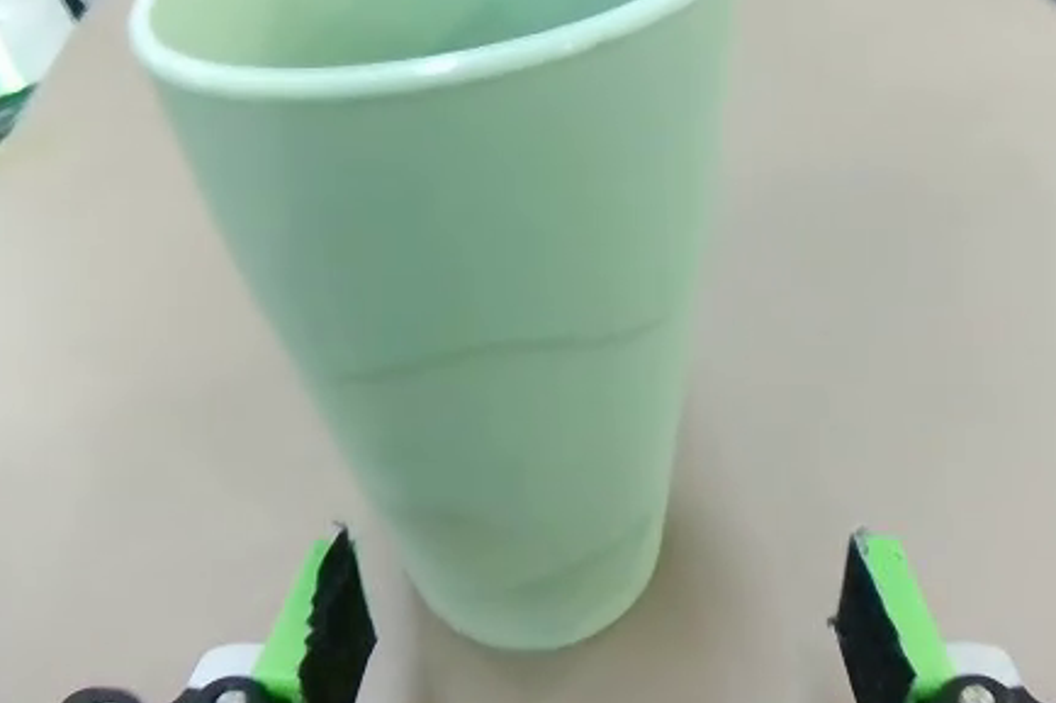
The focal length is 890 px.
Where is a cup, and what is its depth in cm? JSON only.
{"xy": [463, 222], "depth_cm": 10.2}
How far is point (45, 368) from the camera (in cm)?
28.1
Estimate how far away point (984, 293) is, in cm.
28.2
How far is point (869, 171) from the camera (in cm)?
33.2
